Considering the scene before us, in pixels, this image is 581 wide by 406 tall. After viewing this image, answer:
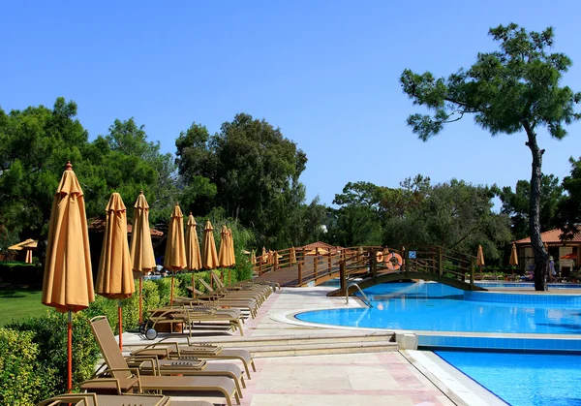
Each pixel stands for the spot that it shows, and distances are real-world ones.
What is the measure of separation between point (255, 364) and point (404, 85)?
18.6m

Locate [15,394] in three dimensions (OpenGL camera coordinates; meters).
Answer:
(-2.44, -1.70, -5.12)

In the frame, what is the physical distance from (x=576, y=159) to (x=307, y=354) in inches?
1143

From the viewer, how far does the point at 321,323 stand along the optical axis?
13.7 metres

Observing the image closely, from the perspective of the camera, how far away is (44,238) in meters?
22.0

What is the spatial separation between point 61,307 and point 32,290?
765 inches

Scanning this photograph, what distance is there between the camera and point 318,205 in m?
51.0

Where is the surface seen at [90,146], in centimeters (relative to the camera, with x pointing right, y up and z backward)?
(-792, 222, -2288)

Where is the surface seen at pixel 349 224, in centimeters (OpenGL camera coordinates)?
(464, -169, -4575)

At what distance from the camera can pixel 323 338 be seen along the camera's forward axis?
32.8ft

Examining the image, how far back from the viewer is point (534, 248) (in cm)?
2327

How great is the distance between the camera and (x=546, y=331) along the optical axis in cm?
1388

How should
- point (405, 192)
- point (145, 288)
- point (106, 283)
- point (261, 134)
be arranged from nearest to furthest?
point (106, 283) < point (145, 288) < point (261, 134) < point (405, 192)

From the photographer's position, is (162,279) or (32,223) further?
(32,223)

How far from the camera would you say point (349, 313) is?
1644cm

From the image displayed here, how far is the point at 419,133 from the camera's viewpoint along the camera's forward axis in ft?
83.9

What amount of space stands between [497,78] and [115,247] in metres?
19.6

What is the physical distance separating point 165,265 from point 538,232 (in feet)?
55.0

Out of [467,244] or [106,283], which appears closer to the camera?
[106,283]

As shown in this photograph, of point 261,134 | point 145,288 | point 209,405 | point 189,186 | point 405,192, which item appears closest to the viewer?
point 209,405

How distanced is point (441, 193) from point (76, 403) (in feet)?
119

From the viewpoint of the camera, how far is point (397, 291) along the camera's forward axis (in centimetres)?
2747

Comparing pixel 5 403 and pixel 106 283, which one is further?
pixel 106 283
